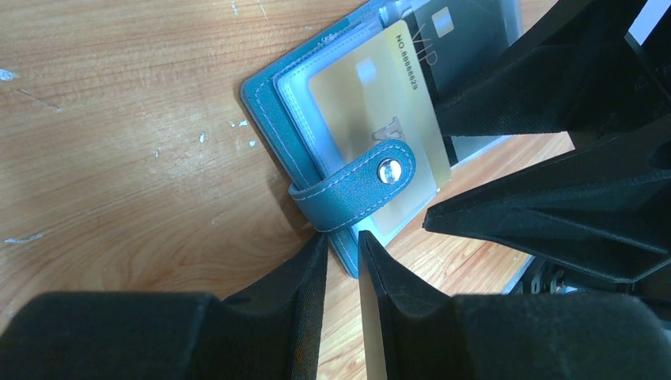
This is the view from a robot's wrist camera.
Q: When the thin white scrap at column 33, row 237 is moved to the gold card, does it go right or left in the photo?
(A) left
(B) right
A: (B) right
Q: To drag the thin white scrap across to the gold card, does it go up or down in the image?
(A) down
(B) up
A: (B) up
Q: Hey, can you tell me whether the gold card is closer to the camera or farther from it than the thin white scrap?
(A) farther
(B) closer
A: (A) farther
